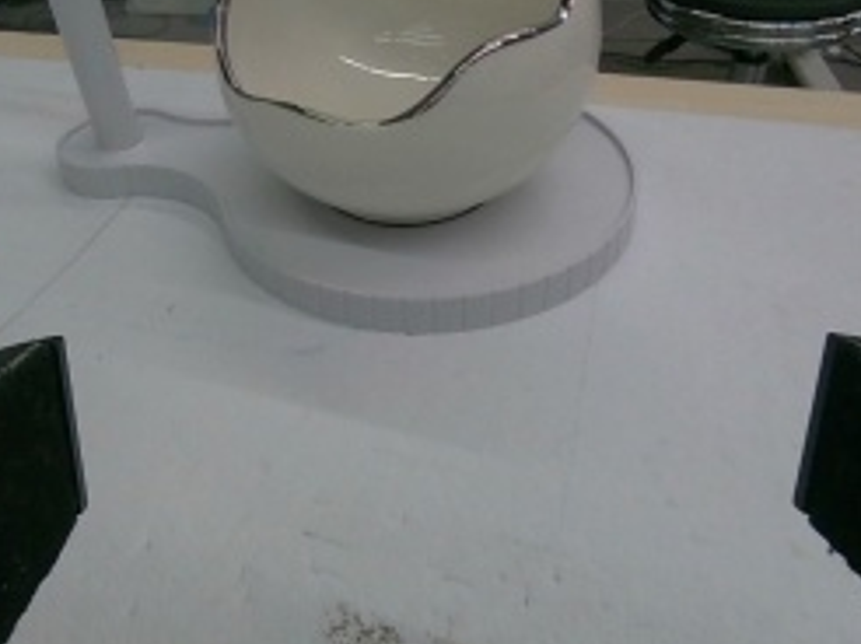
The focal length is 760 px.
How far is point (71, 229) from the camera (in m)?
0.323
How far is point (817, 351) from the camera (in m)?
0.243
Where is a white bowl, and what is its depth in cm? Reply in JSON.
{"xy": [411, 22], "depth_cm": 31.4}
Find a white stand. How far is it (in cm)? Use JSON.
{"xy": [467, 274], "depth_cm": 26.4}
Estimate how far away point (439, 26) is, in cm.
31.2
